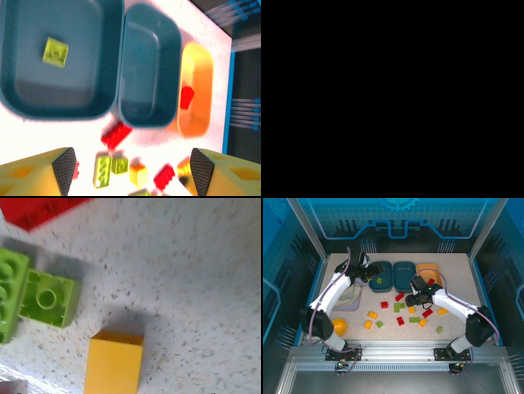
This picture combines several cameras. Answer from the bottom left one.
From the viewpoint of this photo, the yellow brick at (113, 368) is 165 millimetres away.
The estimated depth of the surface at (178, 321) from the camera is 193 millimetres.
The surface at (150, 322) appears at a camera distance of 194 millimetres.
The camera is separated from the surface at (53, 285) by 180 millimetres.
